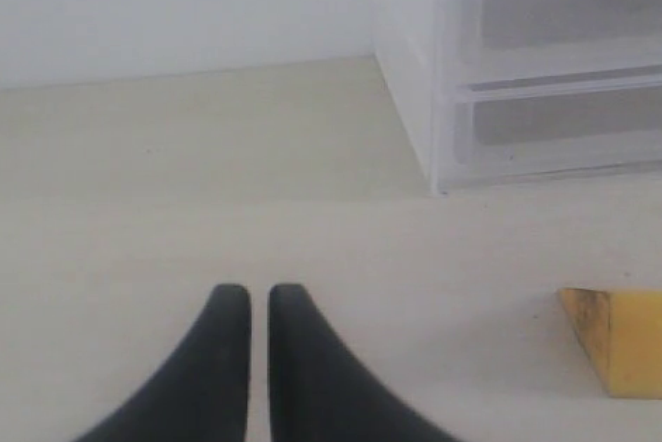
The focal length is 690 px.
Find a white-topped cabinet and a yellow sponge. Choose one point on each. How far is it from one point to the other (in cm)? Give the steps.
White-topped cabinet: at (550, 135), depth ≈ 46.1 cm
Yellow sponge: at (631, 339), depth ≈ 31.2 cm
Offset in the image plane ≈ 10.2 cm
Depth offset = 46.1 − 31.2 = 14.9 cm
Distance = √(offset in the image plane² + depth offset²) = √(10.2² + 14.9²) = 18.1 cm
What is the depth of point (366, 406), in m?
0.074
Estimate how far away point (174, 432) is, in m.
0.069
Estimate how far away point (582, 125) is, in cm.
45.6
